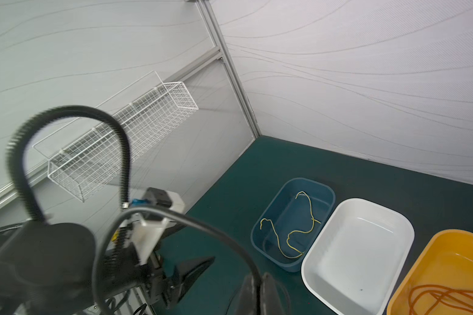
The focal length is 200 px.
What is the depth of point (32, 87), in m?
0.48
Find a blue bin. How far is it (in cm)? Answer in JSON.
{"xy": [287, 210], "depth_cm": 64.7}
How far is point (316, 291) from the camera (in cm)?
44.0
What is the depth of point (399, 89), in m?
0.49
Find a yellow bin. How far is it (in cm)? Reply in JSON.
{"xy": [464, 263], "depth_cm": 40.6}
